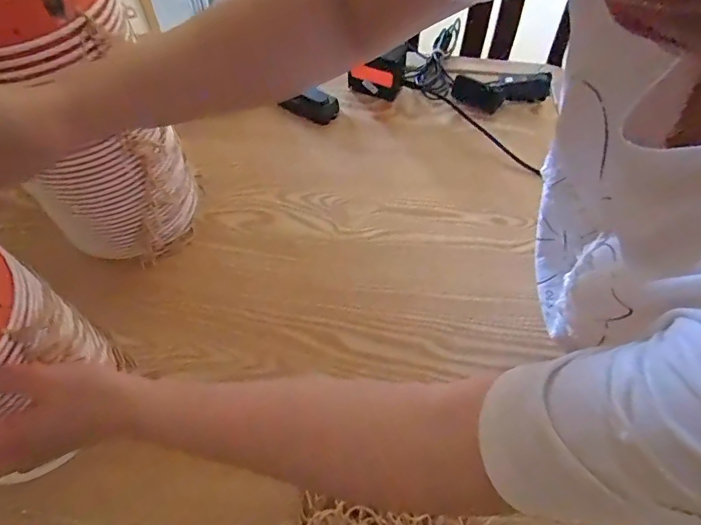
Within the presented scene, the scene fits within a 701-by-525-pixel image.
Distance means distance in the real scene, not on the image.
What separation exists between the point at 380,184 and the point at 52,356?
0.42m

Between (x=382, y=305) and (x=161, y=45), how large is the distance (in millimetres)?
348

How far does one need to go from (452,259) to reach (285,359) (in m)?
0.24

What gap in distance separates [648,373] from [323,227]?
17.45 inches

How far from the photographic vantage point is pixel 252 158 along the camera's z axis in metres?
0.66

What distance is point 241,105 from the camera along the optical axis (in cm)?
34.8

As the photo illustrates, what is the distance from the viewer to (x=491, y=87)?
0.72 metres

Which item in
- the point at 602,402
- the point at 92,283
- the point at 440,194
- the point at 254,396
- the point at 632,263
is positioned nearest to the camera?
the point at 602,402

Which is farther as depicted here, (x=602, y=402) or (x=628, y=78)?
(x=628, y=78)

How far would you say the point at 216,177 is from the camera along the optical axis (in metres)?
0.64

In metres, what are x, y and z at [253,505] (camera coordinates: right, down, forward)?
(-0.089, 0.223, 0.433)

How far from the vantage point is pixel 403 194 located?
633 millimetres

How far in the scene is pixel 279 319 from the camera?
541 mm

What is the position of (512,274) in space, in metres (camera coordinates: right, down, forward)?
(0.196, 0.015, 0.573)

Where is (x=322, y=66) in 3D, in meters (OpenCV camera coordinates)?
(-0.021, -0.146, 0.352)

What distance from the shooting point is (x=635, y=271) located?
0.863ft

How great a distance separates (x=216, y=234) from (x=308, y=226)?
11.5cm

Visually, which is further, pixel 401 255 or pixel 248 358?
pixel 401 255

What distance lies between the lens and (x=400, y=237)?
60.1 centimetres

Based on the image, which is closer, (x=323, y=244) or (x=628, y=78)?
(x=628, y=78)

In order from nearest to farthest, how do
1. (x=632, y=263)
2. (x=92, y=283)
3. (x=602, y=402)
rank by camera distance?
(x=602, y=402), (x=632, y=263), (x=92, y=283)

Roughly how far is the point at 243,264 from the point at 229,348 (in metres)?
0.11

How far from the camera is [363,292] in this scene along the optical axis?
558mm
